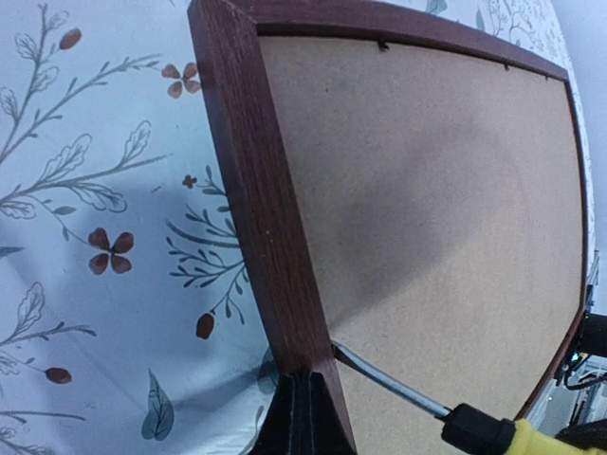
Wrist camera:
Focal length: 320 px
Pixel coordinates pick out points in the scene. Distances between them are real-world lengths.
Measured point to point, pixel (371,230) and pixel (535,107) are 8.5 inches apart.
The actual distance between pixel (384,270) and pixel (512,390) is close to 8.1 inches.
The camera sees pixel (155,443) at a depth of 3.3 inches.
